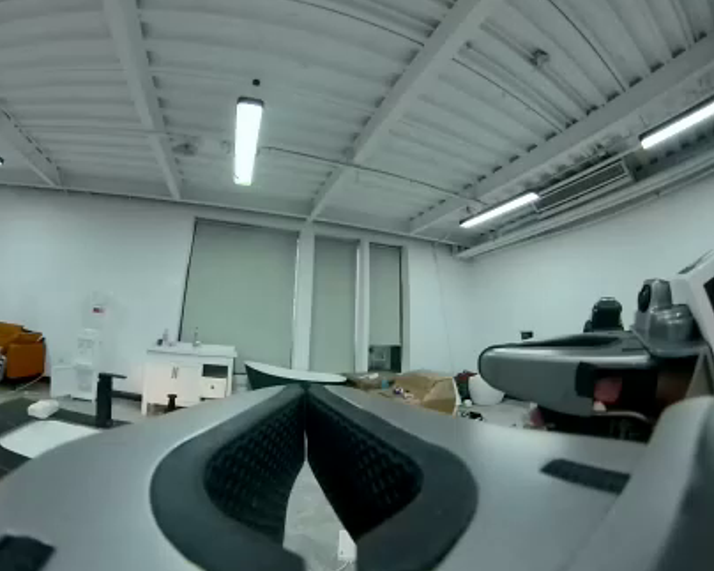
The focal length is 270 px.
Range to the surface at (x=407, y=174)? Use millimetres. It's about 3009mm away.
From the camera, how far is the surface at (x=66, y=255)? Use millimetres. Looks like 2259mm.
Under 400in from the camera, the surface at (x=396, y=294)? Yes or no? yes
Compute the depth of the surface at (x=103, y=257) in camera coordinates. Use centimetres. I'd say 253.3cm.
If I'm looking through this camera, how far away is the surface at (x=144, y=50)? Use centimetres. Roughly 100.9cm from the viewpoint.
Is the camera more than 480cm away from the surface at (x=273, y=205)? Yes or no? no
